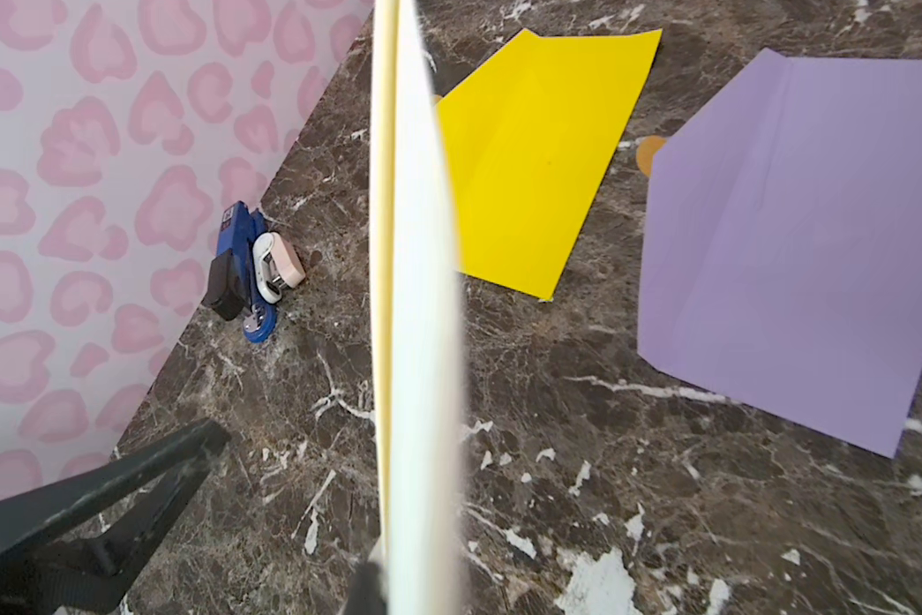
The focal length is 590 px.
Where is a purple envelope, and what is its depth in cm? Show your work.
Position in the image: (816, 181)
Edges: (743, 402), (854, 59)
Apparent size = sqrt((854 - 743)^2 + (402 - 59)^2) = 361 px
Physical size: about 21.8 cm
Depth = focal length * physical size / apparent size = 590 * 21.8 / 361 = 35.6 cm
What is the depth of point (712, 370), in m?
0.340
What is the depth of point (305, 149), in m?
0.659
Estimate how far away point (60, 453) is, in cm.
63.6
